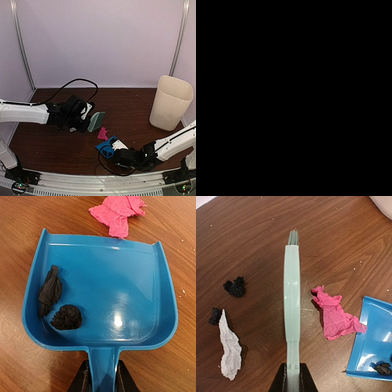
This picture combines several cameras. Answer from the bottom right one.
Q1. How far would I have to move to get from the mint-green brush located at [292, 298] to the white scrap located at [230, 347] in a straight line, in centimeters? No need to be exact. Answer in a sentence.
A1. As the crow flies, the mint-green brush located at [292, 298] to the white scrap located at [230, 347] is 15 centimeters.

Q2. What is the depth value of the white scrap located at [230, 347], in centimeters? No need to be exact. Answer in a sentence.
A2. From the lens, the white scrap located at [230, 347] is about 18 centimeters away.

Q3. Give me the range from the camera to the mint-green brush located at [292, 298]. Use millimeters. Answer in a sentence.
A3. The mint-green brush located at [292, 298] sits 81 millimeters from the camera.

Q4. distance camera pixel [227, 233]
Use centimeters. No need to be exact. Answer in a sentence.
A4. The distance between the lens and pixel [227, 233] is 25 centimeters.

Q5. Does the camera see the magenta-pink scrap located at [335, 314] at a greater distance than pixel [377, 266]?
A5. No

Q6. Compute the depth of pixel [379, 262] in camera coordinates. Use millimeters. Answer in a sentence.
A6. In this image, the depth of pixel [379, 262] is roughly 227 millimeters.

